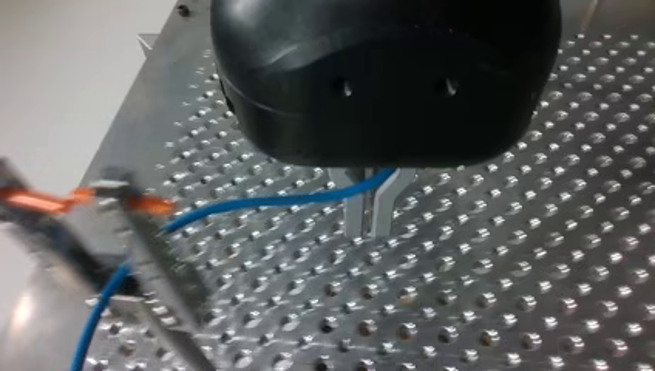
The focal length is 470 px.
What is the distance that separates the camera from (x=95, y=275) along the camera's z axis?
0.119m

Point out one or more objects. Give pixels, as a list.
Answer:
- blue cable (263, 203)

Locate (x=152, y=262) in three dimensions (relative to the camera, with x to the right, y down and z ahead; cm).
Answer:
(-3.8, 1.4, 10.1)

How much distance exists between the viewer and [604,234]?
0.868ft

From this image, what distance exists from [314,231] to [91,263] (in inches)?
6.56

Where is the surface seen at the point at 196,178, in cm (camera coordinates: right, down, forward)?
(-8.7, -1.1, 30.5)

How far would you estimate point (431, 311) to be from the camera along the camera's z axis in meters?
0.244

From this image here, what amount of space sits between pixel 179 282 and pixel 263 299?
0.470ft

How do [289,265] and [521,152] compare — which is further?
[521,152]

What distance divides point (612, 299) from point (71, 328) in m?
0.282

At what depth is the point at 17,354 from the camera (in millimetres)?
242

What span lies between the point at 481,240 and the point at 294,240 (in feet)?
0.350

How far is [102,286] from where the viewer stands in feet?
0.397

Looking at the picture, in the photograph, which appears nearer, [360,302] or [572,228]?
[360,302]

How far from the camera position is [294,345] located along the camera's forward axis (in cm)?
23.7

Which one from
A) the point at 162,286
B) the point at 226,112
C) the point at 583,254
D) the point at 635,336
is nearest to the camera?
the point at 162,286

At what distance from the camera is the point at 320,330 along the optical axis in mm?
241

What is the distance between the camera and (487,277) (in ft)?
0.831
